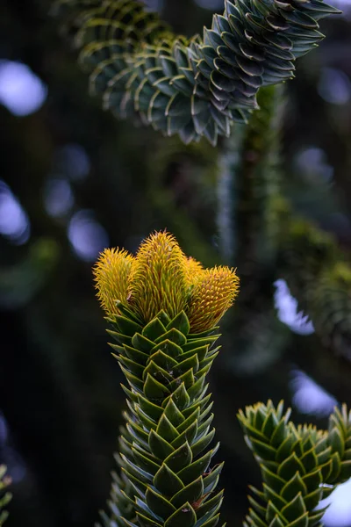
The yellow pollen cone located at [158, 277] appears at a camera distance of 919 mm.
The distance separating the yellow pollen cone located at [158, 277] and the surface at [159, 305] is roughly 27 mm.
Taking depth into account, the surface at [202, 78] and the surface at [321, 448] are 437 mm apart.
